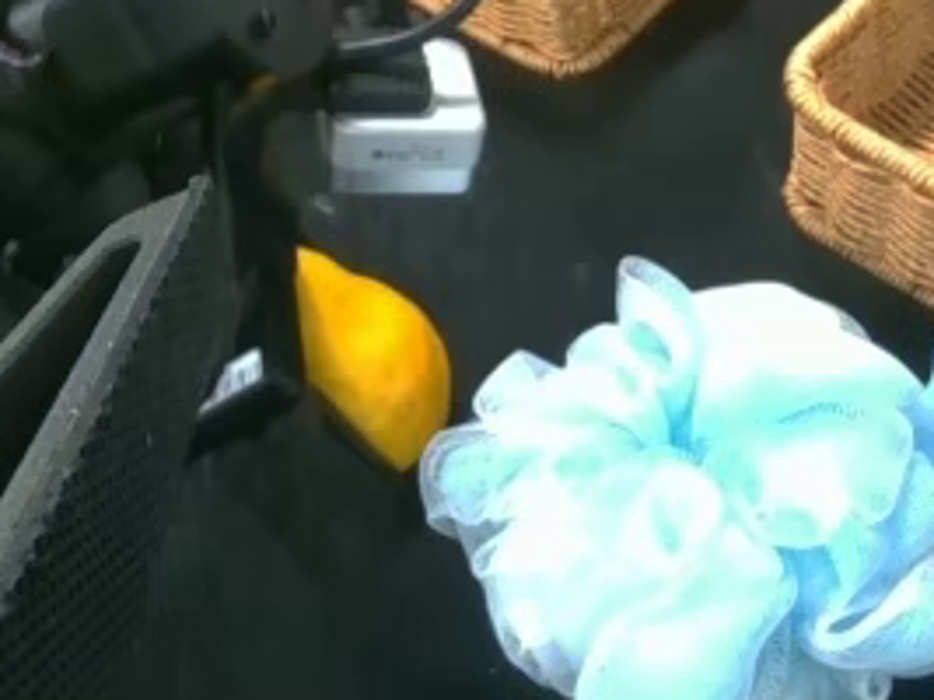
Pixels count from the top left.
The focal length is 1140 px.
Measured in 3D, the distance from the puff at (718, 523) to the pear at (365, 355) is fourteen centimetres.
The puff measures thirteen centimetres across.
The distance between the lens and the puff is twenty-eight centimetres.
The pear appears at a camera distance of thirty-seven centimetres.
